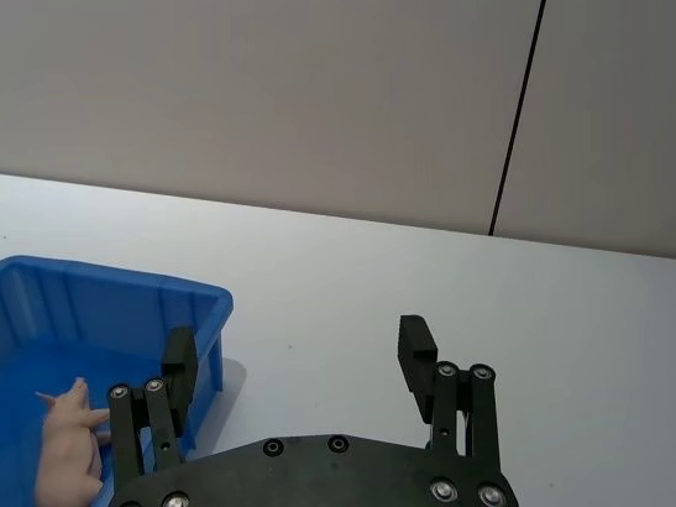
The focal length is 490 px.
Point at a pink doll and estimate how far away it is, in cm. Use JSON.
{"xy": [71, 453], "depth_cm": 26.3}
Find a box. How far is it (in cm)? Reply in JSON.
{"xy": [76, 285], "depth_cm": 34.2}
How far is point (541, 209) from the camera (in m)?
0.505
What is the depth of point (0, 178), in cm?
63.4
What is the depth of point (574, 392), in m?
0.338
